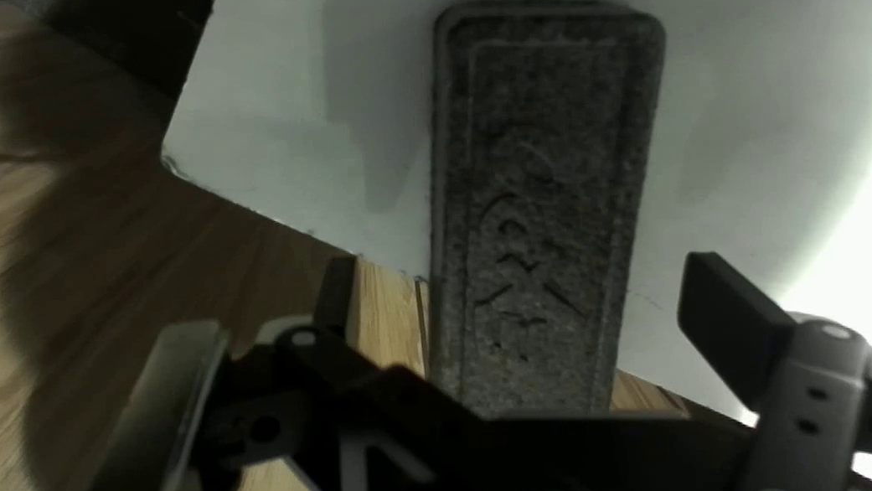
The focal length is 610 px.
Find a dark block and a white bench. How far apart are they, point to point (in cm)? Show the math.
Dark block: at (539, 204), depth ≈ 14.8 cm
White bench: at (263, 104), depth ≈ 17.3 cm
Gap across the image ≈ 7.8 cm
Depth gap = 17.3 − 14.8 = 2.5 cm
Total distance = √(gap across the image² + depth gap²) = √(7.8² + 2.5²) = 8.2 cm
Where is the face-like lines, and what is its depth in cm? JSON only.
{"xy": [520, 262], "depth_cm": 15.4}
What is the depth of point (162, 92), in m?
1.078
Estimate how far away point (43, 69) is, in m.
0.888
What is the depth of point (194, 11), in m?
1.038
